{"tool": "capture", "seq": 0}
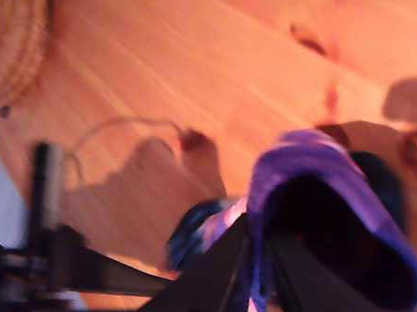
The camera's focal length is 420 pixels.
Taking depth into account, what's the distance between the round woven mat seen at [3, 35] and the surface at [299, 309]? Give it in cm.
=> ~58.0 centimetres
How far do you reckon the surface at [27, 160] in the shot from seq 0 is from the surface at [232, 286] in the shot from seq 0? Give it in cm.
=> ~51.8 centimetres
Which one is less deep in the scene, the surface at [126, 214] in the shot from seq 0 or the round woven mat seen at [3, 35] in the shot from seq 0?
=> the surface at [126, 214] in the shot from seq 0
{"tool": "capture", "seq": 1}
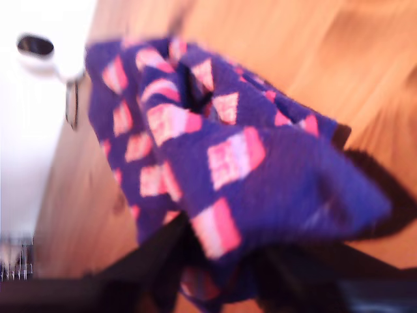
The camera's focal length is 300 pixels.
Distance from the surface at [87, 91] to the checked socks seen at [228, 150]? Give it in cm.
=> ~51.6 centimetres
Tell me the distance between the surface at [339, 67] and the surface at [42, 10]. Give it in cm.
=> ~59.7 centimetres
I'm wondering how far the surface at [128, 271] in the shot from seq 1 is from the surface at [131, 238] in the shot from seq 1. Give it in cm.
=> ~23.9 centimetres
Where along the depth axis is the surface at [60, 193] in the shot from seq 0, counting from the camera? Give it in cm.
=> ~24.1 centimetres
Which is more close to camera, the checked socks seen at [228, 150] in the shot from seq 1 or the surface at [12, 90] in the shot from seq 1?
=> the checked socks seen at [228, 150] in the shot from seq 1
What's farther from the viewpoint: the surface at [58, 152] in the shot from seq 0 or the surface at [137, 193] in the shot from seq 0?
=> the surface at [137, 193] in the shot from seq 0
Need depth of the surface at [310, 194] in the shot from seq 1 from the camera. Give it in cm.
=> ~9.5 centimetres
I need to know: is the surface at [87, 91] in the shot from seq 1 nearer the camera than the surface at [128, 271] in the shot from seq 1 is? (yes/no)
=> no
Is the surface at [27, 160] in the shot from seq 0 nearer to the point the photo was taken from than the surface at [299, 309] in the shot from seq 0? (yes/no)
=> no
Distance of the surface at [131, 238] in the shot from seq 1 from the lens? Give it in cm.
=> ~30.7 centimetres
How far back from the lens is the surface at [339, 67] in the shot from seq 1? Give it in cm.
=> ~13.4 centimetres
